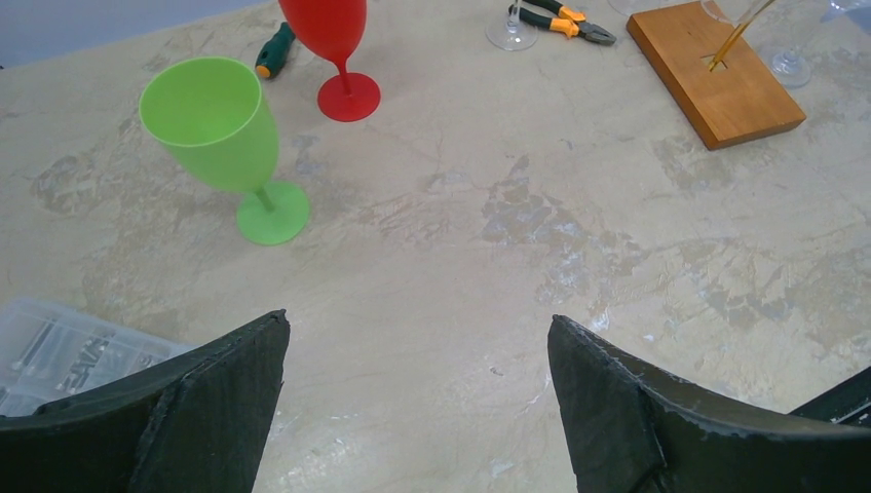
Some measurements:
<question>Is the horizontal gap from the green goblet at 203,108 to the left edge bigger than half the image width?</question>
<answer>no</answer>
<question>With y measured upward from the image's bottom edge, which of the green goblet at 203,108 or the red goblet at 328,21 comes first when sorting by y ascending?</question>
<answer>the green goblet</answer>
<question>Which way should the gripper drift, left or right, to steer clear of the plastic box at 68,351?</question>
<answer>right</answer>
